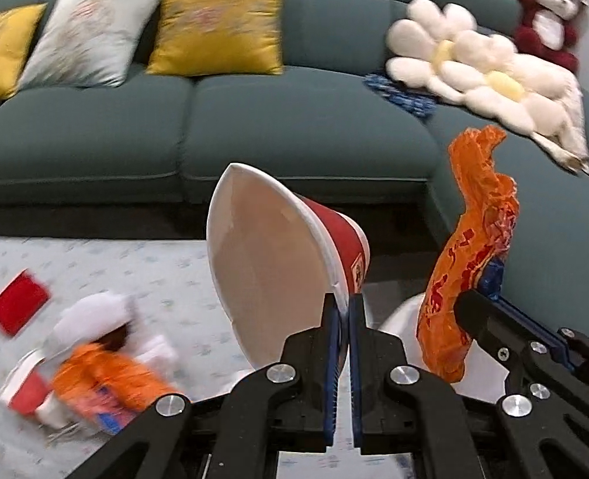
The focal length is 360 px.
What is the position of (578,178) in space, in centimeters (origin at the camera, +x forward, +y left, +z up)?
(91.9, -94.9, 19.1)

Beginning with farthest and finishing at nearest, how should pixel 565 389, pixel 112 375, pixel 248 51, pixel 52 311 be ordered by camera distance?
pixel 248 51 → pixel 52 311 → pixel 112 375 → pixel 565 389

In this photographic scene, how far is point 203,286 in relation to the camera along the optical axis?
0.481 metres

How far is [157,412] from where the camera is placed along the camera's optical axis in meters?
0.071

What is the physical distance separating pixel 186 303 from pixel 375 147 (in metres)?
0.655

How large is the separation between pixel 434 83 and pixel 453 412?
4.406 ft

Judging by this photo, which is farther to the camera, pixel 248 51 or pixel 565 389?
pixel 248 51

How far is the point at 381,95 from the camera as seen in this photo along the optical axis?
1060 millimetres

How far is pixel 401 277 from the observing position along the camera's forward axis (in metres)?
1.109

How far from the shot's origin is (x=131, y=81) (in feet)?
3.034

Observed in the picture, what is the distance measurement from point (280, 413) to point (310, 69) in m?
1.240

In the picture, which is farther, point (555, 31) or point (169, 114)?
point (555, 31)

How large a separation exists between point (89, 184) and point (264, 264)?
0.832 meters

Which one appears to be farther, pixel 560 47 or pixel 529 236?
pixel 560 47

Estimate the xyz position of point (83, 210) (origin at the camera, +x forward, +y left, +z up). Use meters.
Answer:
(1.026, 0.694, 0.079)

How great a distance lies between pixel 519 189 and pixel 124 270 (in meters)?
0.919

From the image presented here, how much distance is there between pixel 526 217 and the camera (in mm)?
742

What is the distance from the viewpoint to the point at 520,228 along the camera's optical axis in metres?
0.717

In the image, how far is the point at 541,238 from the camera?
0.697 meters

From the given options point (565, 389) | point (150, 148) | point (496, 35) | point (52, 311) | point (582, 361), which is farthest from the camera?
point (496, 35)

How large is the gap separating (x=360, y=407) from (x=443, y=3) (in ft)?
5.288

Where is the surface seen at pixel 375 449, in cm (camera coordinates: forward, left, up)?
(7.0, -1.6, -4.8)

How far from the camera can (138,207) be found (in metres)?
1.136
